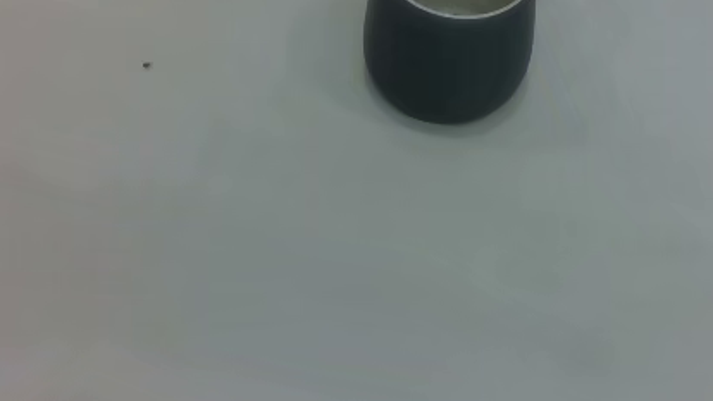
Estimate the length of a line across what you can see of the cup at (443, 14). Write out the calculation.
Real size ≈ 8.8 cm
Edges: (367, 14), (534, 14)
Size in the image = 534 - 367 = 167 px
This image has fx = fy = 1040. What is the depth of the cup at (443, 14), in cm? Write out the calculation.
Depth = focal length · real size / size in the image = 1040 · 8.8 / 167 = 54.8 cm
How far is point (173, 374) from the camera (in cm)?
50.5
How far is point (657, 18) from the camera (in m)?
0.64
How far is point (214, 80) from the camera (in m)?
0.60
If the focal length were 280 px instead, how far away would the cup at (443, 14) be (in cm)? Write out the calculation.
Depth = focal length · real size / size in the image = 280 · 8.8 / 167 = 14.8 cm
